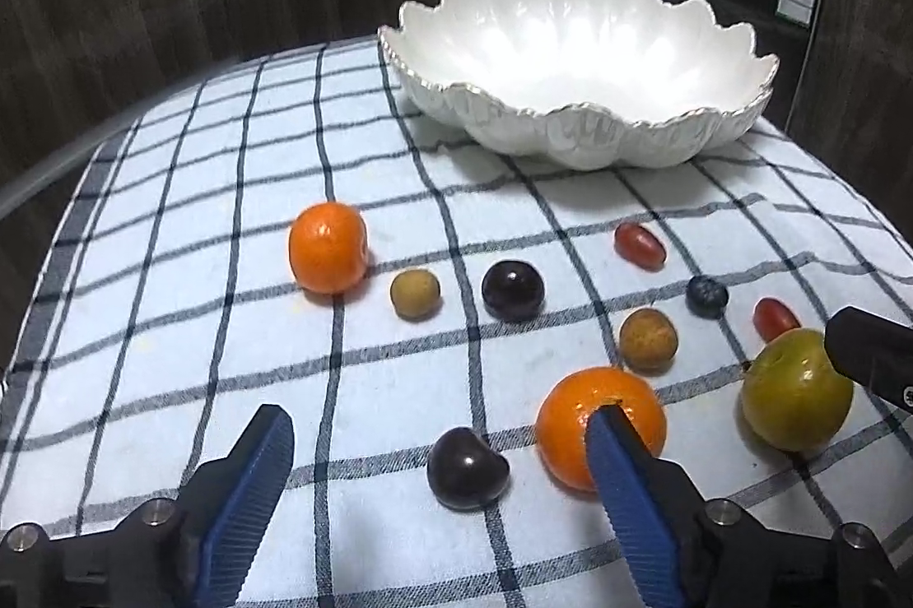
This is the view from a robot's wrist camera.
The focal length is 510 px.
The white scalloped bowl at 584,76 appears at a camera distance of 39.2 centimetres.
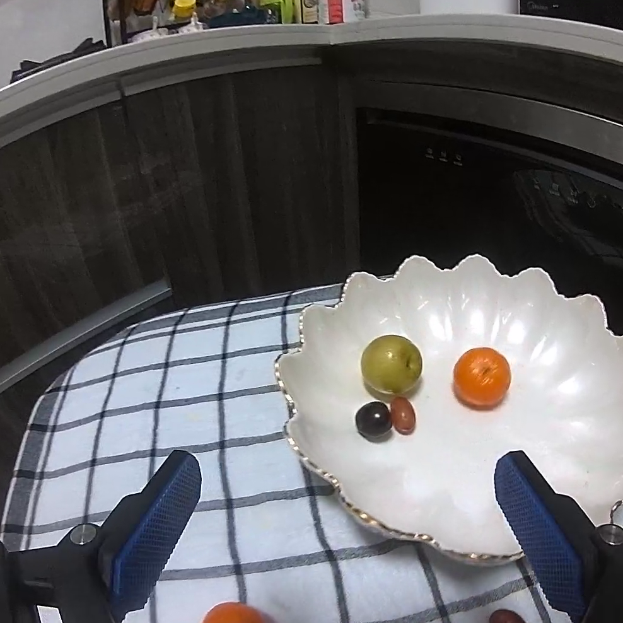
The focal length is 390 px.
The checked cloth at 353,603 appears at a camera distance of 19.9 centimetres.
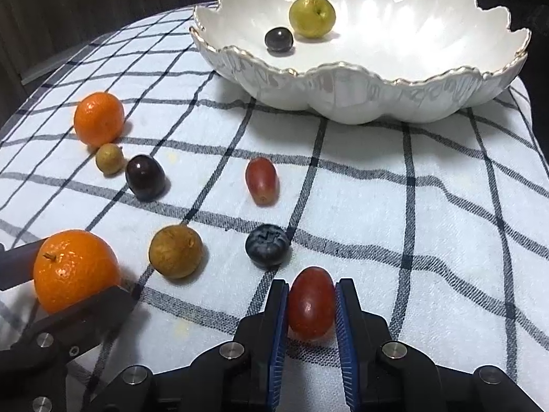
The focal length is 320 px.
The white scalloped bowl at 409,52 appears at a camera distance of 29.2 centimetres.
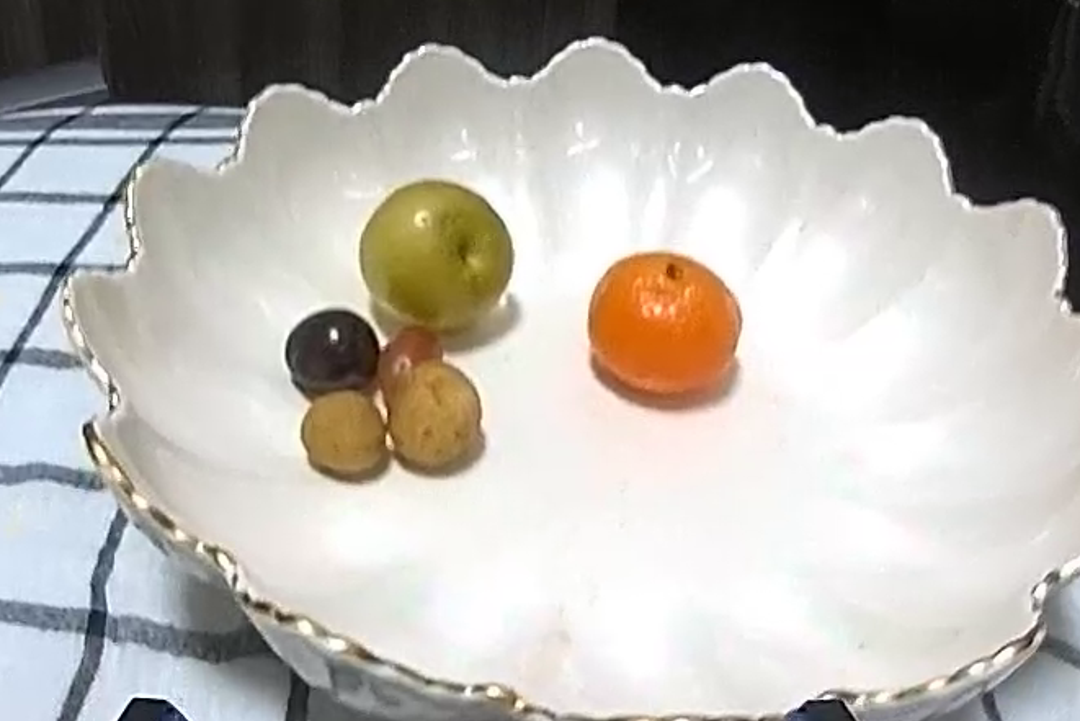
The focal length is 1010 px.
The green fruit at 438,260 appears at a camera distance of 30.0 centimetres.
